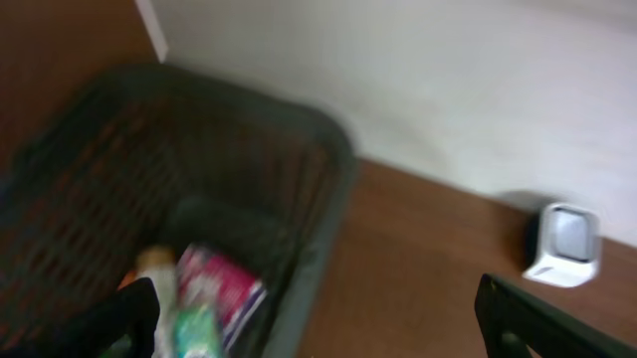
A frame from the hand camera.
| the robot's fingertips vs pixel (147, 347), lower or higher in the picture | Higher. |
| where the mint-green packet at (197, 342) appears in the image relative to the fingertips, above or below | Below. |
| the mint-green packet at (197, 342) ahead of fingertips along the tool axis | 7.1 inches. |
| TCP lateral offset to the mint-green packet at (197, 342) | Left: 5.6 inches. |
